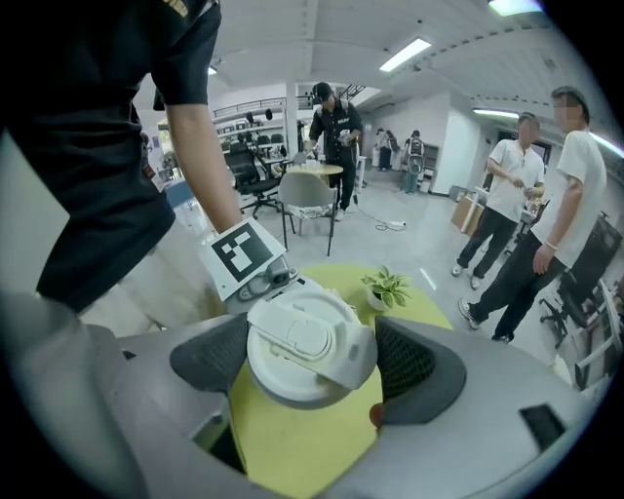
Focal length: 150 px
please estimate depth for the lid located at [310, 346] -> 0.08 metres.
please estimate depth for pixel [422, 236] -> 1.69 metres.
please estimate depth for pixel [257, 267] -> 0.16 metres.
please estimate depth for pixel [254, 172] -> 2.17 metres.
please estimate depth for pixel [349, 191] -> 1.80 metres.
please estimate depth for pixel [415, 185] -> 3.03 metres.
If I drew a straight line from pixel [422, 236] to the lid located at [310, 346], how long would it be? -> 2.19 metres.
